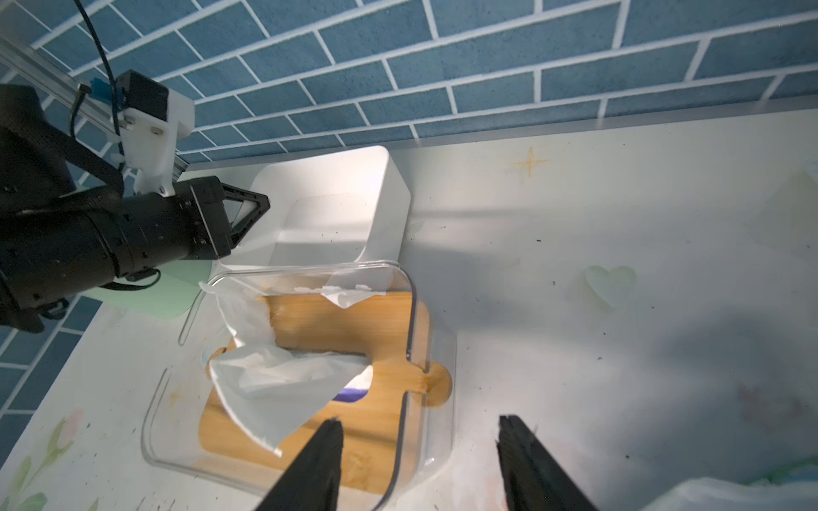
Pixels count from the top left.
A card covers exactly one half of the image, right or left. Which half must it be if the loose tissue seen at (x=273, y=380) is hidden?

left

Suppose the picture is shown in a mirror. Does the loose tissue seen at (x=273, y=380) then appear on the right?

yes

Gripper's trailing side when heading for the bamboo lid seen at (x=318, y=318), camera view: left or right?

right

